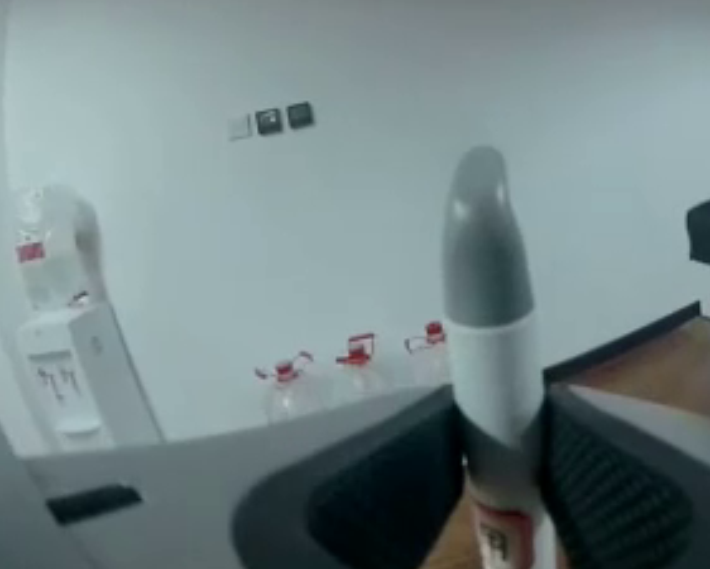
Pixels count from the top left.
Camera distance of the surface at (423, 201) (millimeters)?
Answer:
1436 millimeters
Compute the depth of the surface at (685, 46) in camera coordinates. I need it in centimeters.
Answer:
113.1 centimeters
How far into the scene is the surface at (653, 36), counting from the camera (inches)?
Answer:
45.1 inches
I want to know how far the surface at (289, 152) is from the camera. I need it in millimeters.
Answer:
1436 millimeters
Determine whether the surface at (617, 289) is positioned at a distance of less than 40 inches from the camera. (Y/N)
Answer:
N
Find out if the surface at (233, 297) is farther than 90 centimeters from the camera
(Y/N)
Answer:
Y
